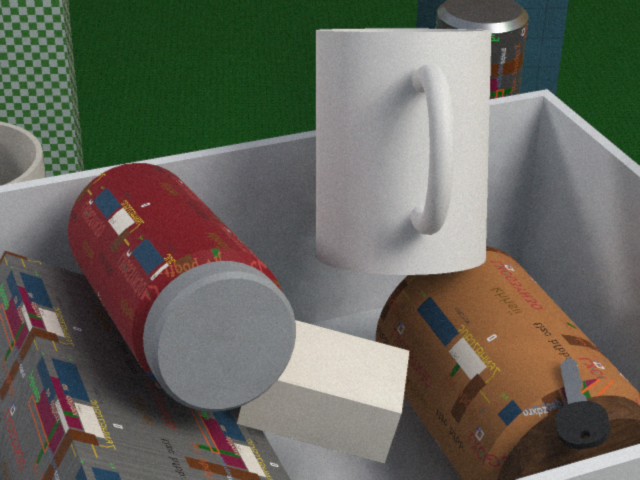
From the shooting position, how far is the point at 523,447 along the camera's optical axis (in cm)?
52.1

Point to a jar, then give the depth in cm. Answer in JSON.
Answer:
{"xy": [181, 288], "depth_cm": 46.2}

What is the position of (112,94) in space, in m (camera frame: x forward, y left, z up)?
(2.983, 0.487, 0.342)

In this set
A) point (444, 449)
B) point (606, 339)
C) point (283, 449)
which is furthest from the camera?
point (606, 339)

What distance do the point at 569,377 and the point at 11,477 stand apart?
0.745ft

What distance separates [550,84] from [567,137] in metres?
1.373

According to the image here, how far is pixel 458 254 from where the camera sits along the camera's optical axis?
0.555 meters

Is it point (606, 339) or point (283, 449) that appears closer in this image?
point (283, 449)

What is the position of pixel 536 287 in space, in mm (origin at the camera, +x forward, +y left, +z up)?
(599, -102, -22)

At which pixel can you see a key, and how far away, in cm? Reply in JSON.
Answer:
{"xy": [580, 413], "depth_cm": 51.2}

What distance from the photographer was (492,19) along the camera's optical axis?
0.723m

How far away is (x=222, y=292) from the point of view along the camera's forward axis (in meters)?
0.465

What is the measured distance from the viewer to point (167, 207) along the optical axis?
523 millimetres

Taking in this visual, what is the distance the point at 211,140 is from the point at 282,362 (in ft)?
7.711

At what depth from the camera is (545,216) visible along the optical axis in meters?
0.698

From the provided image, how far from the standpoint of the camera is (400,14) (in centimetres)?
340.7

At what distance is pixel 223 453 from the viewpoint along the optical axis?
1.617 ft

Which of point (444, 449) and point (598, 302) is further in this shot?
point (598, 302)

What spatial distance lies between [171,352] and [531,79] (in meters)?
1.603
